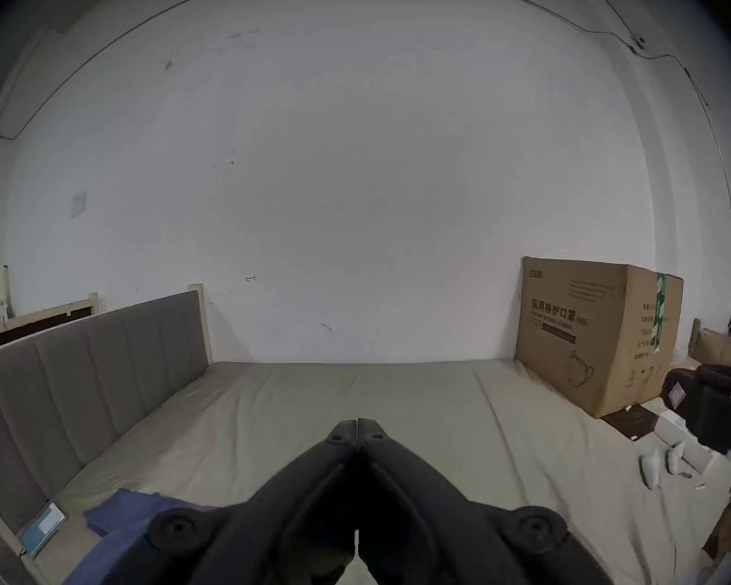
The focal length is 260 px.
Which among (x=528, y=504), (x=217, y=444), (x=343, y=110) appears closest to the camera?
(x=528, y=504)

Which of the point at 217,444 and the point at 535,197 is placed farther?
the point at 535,197

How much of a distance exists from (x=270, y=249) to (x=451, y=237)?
29.98 inches

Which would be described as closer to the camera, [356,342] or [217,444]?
[217,444]

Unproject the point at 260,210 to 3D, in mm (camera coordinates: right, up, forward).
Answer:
(-439, 354, 1018)

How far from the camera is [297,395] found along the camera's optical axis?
811 millimetres

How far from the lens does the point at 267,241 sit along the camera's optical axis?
1.036 metres

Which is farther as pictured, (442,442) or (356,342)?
(356,342)

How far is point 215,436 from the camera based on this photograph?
546mm

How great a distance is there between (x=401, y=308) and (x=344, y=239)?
0.372 m

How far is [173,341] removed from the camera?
790 millimetres

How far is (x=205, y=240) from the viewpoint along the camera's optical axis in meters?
1.021

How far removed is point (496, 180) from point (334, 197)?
729mm

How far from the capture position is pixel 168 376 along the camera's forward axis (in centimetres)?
72.8

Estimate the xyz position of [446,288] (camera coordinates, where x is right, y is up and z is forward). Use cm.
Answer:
(34.5, 2.2, 108.5)

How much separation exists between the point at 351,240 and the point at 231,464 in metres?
0.882

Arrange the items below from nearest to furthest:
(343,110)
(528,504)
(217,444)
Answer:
(528,504) → (217,444) → (343,110)

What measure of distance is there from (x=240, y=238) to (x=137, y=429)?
0.837m

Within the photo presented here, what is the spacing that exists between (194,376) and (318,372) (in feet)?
1.771

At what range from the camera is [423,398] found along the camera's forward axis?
79.2cm

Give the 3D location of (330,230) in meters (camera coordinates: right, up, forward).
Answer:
(-0.140, 0.253, 1.041)

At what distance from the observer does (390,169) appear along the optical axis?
101.7 cm

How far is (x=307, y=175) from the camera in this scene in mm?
1007
